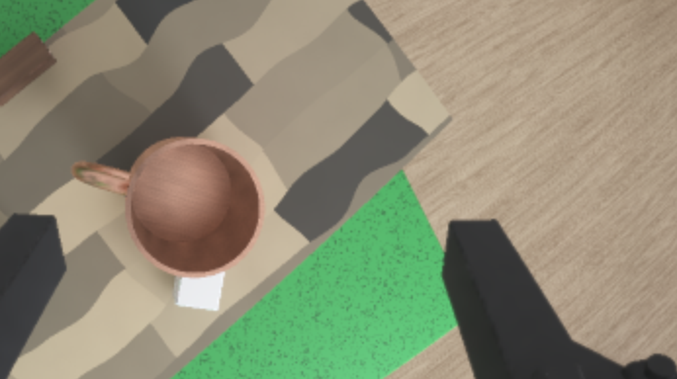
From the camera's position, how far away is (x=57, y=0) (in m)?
0.38

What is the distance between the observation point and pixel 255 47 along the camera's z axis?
1.420 ft

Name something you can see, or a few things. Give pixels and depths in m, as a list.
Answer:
- mug [186, 204]: 0.423 m
- block [198, 292]: 0.406 m

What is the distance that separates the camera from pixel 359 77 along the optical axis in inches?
18.17

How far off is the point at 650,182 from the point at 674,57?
16.43 inches

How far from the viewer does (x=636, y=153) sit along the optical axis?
170.4 cm

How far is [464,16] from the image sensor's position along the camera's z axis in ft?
4.80

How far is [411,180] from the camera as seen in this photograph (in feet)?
4.76

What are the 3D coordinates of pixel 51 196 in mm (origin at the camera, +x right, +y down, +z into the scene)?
(-200, 8, 394)

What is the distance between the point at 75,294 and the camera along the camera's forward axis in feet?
1.33

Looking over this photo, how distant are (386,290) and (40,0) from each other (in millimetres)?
345

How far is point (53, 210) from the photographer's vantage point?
39.5 centimetres

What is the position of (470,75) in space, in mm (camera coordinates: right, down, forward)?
(333, -283, 1481)
